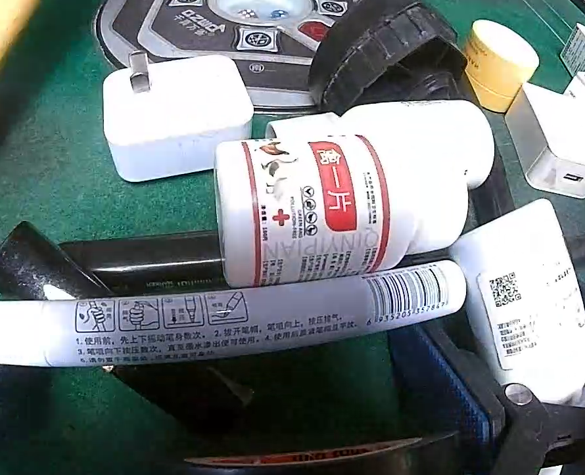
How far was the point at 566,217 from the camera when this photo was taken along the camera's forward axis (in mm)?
161

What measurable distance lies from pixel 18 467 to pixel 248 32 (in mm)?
215

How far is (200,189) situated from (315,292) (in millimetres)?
70

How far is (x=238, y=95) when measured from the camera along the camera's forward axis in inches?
5.10

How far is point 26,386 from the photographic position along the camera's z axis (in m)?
0.09

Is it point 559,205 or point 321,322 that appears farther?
point 559,205

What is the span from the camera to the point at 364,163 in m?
0.09

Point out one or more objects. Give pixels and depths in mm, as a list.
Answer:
- black ridged cap (380, 44): 118 mm
- green table (31, 163): 133 mm
- black marker (136, 261): 97 mm
- QR-label white bottle (527, 295): 89 mm
- round control panel (229, 12): 201 mm
- white paint marker (162, 320): 78 mm

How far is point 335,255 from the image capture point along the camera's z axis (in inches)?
3.41

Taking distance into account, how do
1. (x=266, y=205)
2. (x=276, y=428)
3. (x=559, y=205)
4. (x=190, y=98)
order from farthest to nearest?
(x=559, y=205) > (x=190, y=98) > (x=276, y=428) > (x=266, y=205)

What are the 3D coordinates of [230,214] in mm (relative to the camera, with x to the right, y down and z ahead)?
(-12, -5, 79)

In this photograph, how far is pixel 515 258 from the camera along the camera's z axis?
0.301ft

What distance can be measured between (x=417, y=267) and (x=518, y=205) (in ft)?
0.30

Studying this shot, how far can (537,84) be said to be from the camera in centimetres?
21.5

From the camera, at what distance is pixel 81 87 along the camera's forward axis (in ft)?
0.52

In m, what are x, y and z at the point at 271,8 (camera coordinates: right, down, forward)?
(-0.008, -0.133, 0.208)

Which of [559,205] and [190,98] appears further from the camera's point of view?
[559,205]
